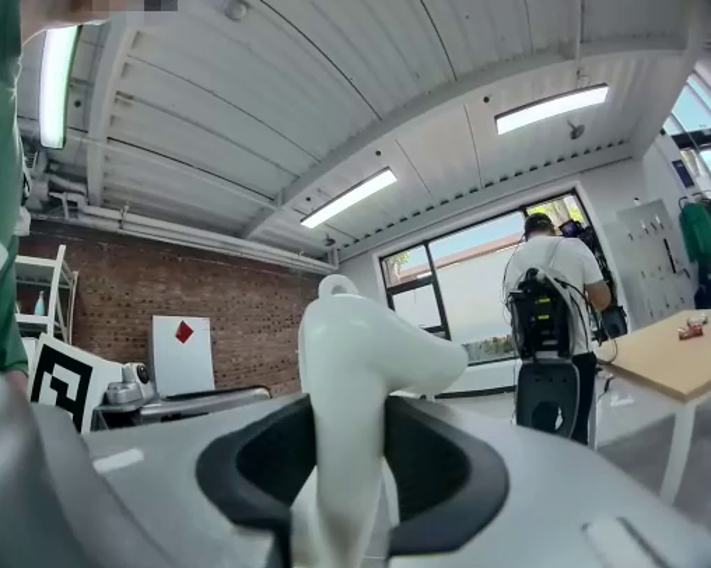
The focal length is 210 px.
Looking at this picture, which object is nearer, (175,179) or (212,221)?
(175,179)

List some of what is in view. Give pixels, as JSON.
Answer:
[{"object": "soap dish", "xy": [350, 385]}]

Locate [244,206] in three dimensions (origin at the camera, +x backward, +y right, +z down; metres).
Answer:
(-2.295, -1.335, -0.940)

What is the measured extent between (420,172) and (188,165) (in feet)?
7.94

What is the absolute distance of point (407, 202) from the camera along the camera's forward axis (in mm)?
2822

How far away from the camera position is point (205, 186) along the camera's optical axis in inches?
71.77

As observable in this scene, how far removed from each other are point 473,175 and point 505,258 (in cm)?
128.9

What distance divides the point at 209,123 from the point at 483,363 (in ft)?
13.63

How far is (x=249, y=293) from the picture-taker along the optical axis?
2.75 meters

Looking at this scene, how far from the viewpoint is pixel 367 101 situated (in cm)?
135.5

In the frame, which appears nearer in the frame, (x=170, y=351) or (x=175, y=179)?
(x=170, y=351)

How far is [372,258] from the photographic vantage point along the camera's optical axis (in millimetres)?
3726

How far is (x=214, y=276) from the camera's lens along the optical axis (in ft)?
7.85

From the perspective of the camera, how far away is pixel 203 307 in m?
2.18

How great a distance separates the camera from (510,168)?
221.6 centimetres

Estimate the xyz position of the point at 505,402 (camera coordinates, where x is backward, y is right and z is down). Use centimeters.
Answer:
(-201.5, 181.1, 141.3)

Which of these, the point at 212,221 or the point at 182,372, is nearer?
the point at 182,372

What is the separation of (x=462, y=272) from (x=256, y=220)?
3041 millimetres
